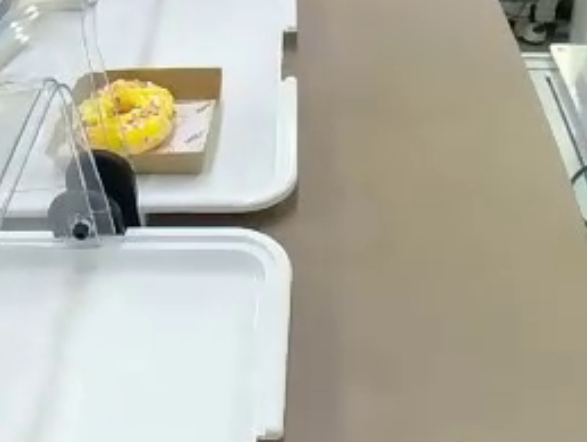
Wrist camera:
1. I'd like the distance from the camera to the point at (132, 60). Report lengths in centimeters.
83.8 centimeters.
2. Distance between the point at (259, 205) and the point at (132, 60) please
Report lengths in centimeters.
28.9 centimeters.
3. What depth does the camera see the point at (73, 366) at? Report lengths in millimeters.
546 millimeters.
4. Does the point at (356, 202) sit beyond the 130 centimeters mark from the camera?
Nope.
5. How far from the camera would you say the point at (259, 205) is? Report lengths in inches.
25.2 inches.
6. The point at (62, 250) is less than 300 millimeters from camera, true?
Nope.
